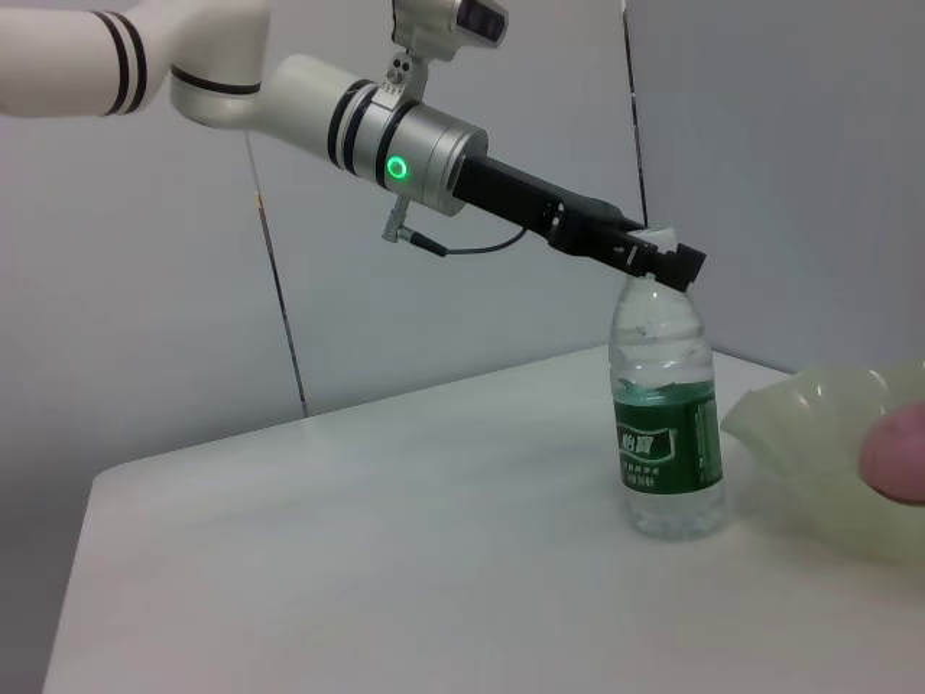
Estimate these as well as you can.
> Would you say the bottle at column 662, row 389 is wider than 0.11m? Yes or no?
No
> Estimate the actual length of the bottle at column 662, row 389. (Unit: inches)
~5.9in
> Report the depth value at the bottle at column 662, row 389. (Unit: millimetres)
~479mm
